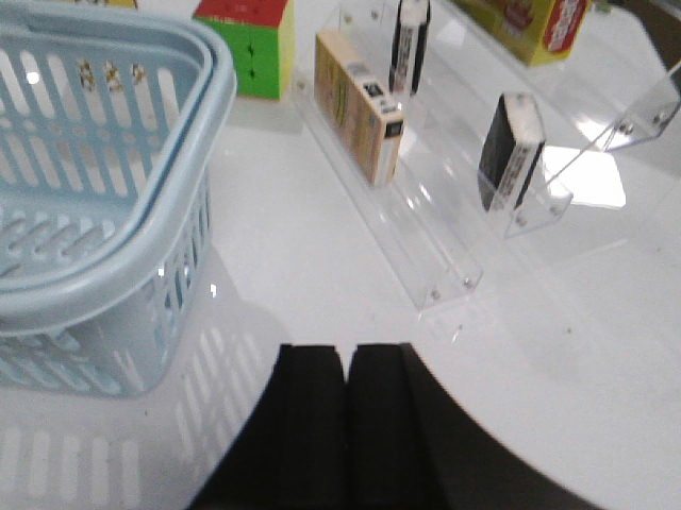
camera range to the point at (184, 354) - 15 inches.
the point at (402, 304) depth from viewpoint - 17 inches.
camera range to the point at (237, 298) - 17 inches.
